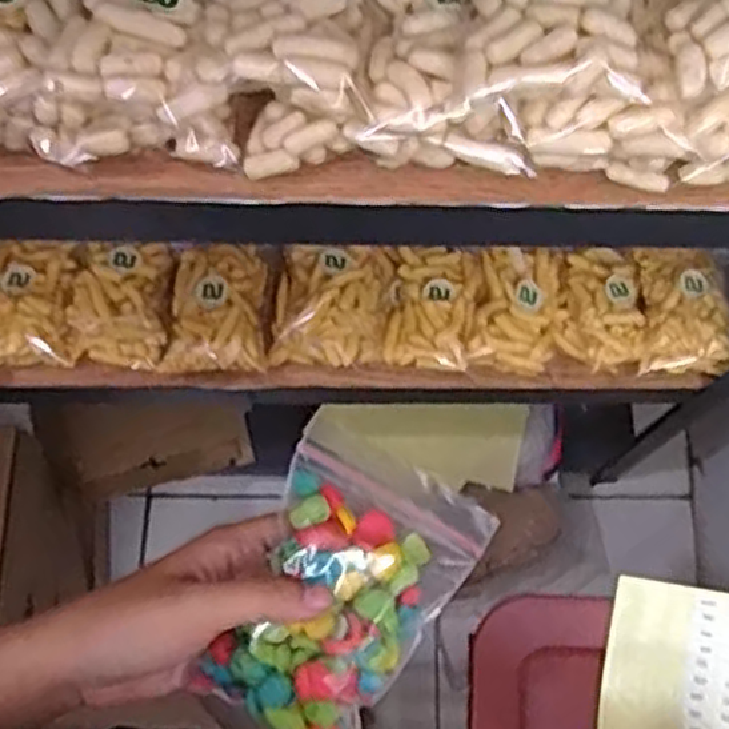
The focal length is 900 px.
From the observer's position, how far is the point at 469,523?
0.366m

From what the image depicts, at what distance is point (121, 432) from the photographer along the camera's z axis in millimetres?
1159

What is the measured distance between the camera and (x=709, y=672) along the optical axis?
23.09 inches

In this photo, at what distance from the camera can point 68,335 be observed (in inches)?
31.73

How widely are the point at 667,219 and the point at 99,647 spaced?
35.7cm

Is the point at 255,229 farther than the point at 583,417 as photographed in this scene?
No

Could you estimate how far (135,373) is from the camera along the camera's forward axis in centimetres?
83.8

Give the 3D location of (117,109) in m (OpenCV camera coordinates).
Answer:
(-0.123, -0.128, 0.452)

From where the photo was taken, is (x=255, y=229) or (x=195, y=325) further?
(x=195, y=325)

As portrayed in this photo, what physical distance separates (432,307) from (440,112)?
1.203 ft

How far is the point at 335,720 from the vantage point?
367 mm

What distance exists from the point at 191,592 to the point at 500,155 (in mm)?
259

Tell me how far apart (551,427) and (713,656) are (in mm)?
533

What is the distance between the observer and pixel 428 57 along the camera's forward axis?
1.429 ft

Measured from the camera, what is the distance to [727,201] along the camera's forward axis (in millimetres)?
477

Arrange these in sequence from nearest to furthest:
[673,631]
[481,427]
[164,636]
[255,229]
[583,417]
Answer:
[164,636], [255,229], [673,631], [481,427], [583,417]

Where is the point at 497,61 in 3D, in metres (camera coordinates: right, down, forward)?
(0.061, -0.139, 0.401)

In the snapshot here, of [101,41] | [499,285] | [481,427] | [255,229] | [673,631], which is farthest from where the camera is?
[481,427]

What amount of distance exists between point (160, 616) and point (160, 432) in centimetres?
85.3

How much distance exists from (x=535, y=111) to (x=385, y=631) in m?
0.248

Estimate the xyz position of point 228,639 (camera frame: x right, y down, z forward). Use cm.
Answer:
(-5.4, 10.9, 37.0)

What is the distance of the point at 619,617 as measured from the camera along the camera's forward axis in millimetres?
584

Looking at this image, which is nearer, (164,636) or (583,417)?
(164,636)
